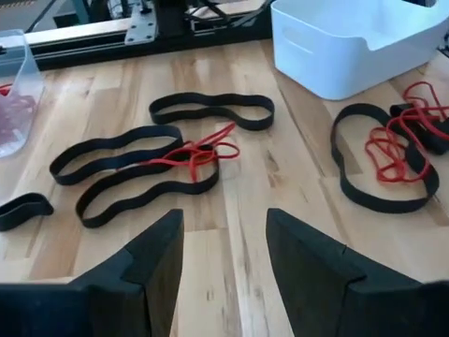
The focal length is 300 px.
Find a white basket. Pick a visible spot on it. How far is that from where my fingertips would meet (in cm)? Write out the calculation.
Where the fingertips would meet: pixel (229, 224), depth ≈ 11.0 cm
White basket: pixel (350, 42), depth ≈ 29.8 cm
Ahead = object depth - fingertip depth = 29.8 - 11.0 = 18.8 cm
Right of the fingertips ≈ 13.8 cm
Down from the fingertips ≈ -14.6 cm
Distance = √(ahead² + right² + down²) = √(18.8² + 13.8² + (-14.6)²) = 27.5 cm
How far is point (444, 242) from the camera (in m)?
0.23
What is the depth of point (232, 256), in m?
0.24
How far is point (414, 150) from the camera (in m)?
0.28
